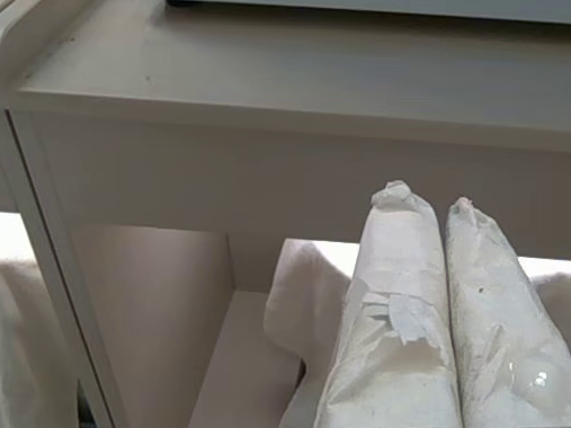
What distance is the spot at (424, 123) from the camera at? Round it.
Relative to the camera, the spot at (424, 123) sits at a depth of 43 centimetres.
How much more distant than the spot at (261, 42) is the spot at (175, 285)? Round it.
Relative to the spot at (261, 42), the spot at (175, 285) is further back by 27 centimetres.
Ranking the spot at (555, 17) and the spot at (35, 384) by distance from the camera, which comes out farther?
As for the spot at (555, 17) and the spot at (35, 384), the farther away is the spot at (35, 384).
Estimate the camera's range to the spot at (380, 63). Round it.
From the viewpoint of this photo, the spot at (380, 63) is 48 centimetres away.
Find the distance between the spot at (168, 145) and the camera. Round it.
Looking through the camera, the spot at (168, 145) is about 47 centimetres away.
